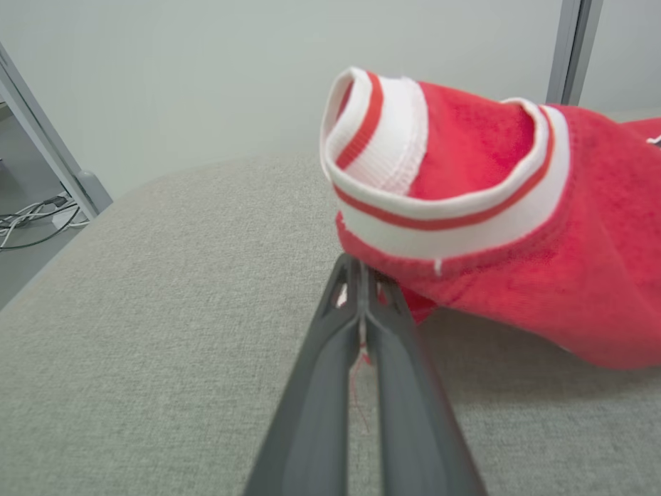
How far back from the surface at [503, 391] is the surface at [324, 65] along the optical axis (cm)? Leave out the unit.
44.9
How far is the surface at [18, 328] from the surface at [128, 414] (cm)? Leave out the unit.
13.7
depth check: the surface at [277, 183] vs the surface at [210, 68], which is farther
surface at [210, 68]
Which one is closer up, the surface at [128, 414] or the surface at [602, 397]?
surface at [602, 397]
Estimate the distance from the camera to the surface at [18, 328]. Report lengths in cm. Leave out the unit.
25.1
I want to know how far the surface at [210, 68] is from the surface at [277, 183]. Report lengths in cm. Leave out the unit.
41.8
